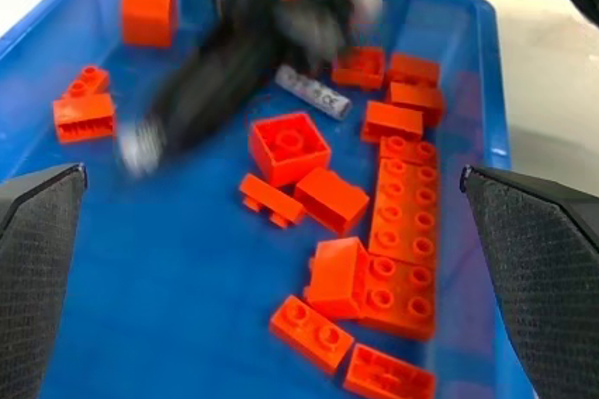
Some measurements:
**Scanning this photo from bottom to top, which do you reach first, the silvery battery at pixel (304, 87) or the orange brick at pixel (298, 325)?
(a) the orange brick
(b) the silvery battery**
(a) the orange brick

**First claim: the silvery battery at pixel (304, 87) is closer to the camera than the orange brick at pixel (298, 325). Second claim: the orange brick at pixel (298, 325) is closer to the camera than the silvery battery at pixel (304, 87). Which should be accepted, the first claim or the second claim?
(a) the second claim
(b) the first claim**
(a) the second claim

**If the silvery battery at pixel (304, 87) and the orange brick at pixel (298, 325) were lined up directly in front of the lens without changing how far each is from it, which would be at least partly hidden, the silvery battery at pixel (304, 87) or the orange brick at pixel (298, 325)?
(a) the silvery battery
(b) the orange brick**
(a) the silvery battery

